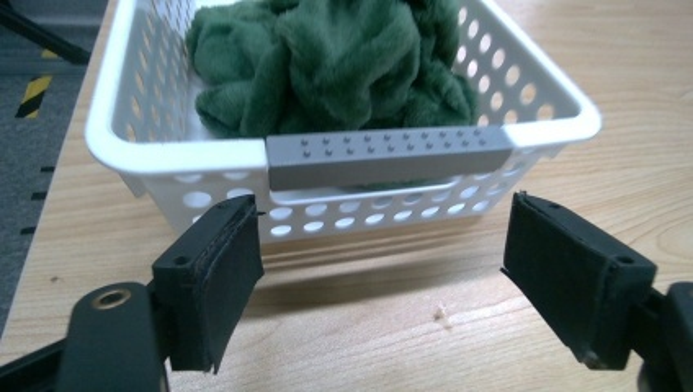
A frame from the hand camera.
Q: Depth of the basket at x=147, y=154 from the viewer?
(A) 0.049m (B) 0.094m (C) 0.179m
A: (B)
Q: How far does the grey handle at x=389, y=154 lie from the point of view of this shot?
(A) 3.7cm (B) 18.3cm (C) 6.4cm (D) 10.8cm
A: (D)
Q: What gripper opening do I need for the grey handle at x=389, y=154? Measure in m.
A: 0.017m
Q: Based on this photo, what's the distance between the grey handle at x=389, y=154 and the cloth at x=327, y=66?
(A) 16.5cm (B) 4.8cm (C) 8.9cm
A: (B)
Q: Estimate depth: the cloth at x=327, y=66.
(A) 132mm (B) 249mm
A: (A)
